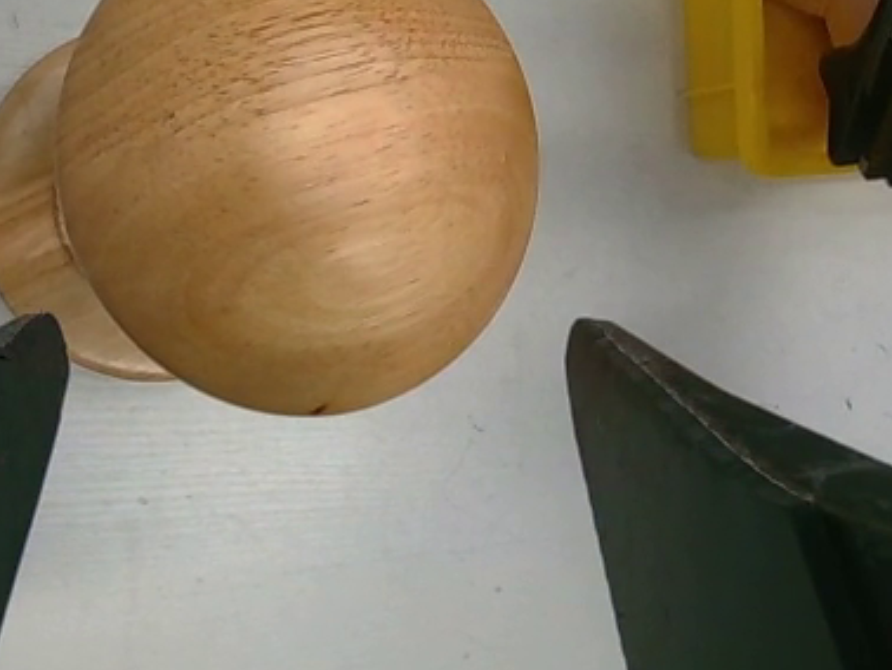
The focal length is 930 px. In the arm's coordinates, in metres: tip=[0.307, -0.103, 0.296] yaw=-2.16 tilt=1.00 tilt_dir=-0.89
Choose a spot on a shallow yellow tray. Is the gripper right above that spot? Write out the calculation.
Shallow yellow tray: pixel (753, 50)
Where the gripper would land: (217, 325)
Error right in the image: about 0.328 m
Error up in the image: about 0.128 m
Image right, in the arm's axes = (cos(yaw), sin(yaw)) = (cos(-2.16), sin(-2.16)) = (-0.556, -0.831)
Image up, in the arm's axes = (-sin(yaw), cos(yaw)) = (0.831, -0.556)
Move = error right * image right + error up * image up = 0.328 * (-0.556, -0.831) + 0.128 * (0.831, -0.556) = (-0.076, -0.344) m
Goal = tip + move = (0.307, -0.103) + (-0.076, -0.344) = (0.231, -0.447) m
Distance to move = sqrt((-0.076)^2 + (-0.344)^2) = 0.352 m
Lined up (within 0.02 m)? 0.352 >= 0.02, so no
